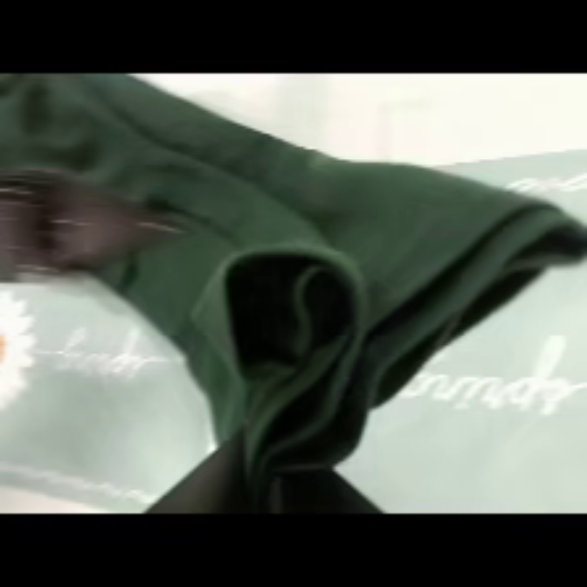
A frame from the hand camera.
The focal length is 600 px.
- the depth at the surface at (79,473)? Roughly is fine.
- 53cm
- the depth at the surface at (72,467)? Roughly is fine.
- 54cm
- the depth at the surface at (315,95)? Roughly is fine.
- 43cm
